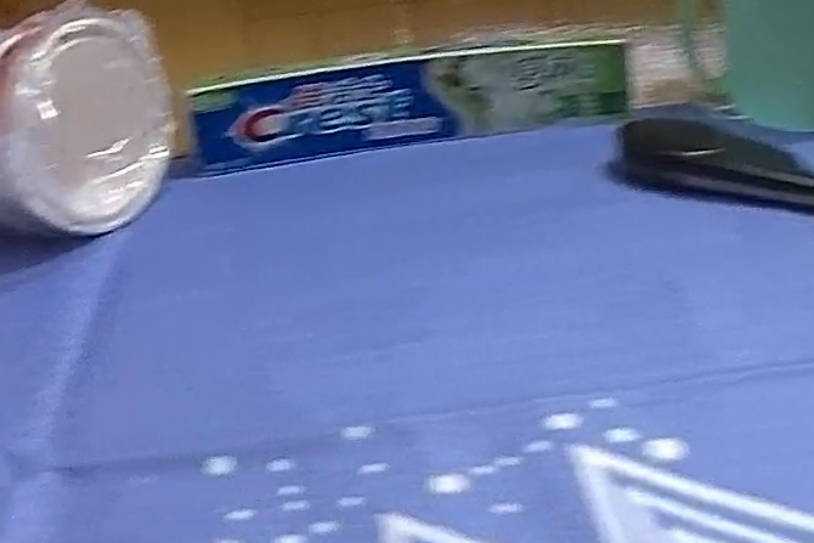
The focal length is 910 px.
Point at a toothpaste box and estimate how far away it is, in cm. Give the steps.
Pixel: (379, 101)
Opposite edges: (405, 56), (417, 141)
Span in pixels = sqrt((417 - 405)**2 + (141 - 56)**2) = 86 px
Physical span ~ 3.8 cm
Distance = focal length * physical span / span in pixels = 910 * 3.8 / 86 = 40.2 cm
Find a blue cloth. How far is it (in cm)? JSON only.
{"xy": [22, 441], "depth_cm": 22.4}
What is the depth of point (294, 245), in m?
0.312
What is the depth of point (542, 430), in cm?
21.8
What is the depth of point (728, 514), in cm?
19.1
